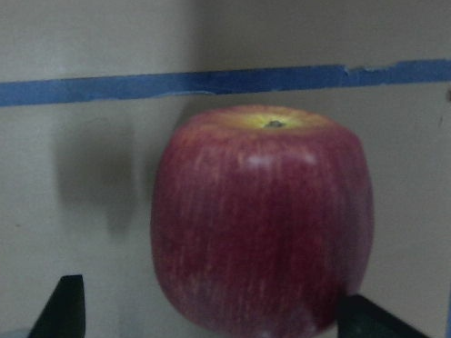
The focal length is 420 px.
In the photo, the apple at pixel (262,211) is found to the right of the gripper.
